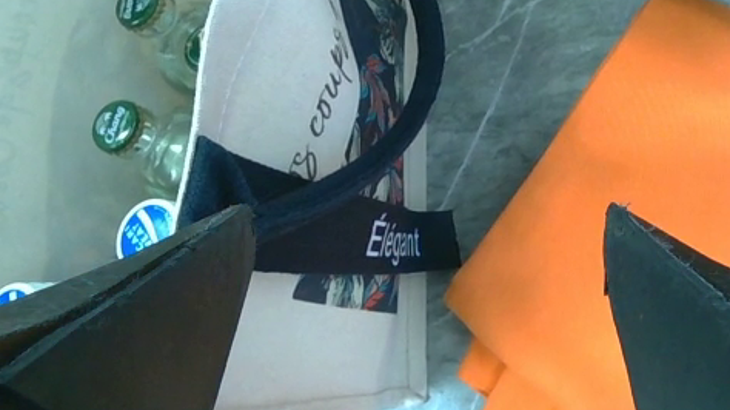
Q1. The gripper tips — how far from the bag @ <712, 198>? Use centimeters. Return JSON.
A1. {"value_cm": 24.0}

